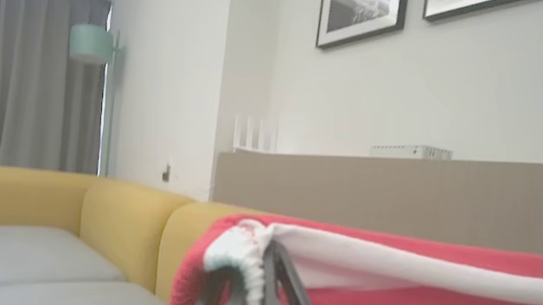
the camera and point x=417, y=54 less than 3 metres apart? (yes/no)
Yes.
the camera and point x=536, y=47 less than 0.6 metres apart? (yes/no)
No.
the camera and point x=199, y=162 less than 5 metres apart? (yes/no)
Yes.
